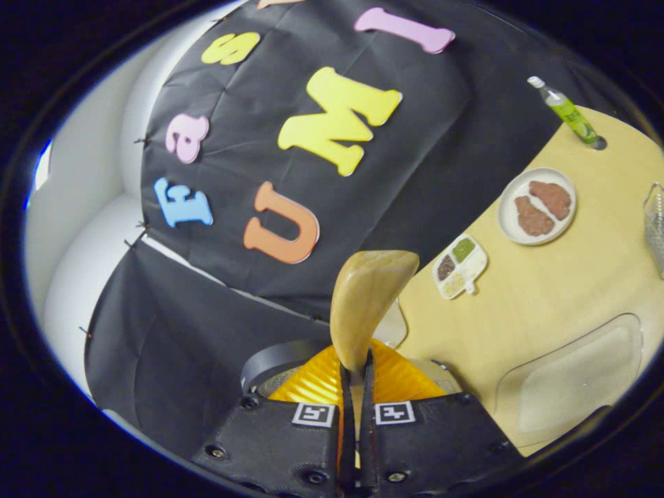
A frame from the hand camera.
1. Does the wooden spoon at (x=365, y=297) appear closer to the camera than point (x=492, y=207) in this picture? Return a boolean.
true
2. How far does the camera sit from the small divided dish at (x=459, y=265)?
513 millimetres
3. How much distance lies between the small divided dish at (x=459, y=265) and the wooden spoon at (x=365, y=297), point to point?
533 millimetres
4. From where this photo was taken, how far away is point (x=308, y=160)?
645 millimetres
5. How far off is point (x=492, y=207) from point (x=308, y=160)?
571 millimetres
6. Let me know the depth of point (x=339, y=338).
98 millimetres
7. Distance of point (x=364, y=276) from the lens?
85 millimetres
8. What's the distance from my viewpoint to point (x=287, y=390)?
79 millimetres
